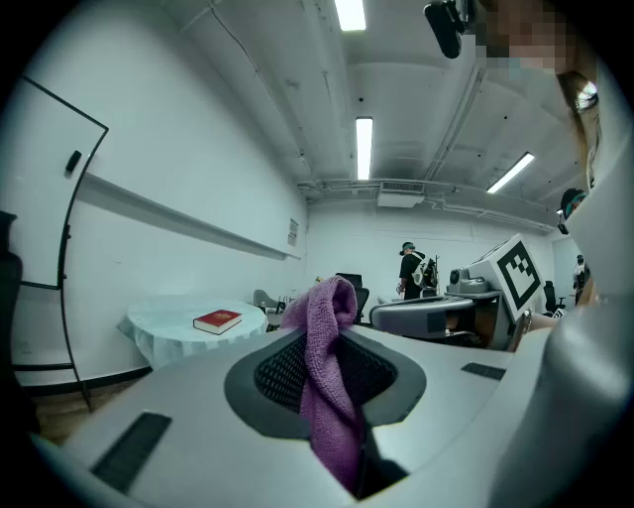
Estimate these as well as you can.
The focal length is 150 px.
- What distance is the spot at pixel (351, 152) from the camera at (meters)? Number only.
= 2.233
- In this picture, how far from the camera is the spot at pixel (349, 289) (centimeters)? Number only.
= 11.3
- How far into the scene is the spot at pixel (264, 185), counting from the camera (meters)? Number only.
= 2.056
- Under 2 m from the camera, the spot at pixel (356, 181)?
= no
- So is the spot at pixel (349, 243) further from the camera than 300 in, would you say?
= no
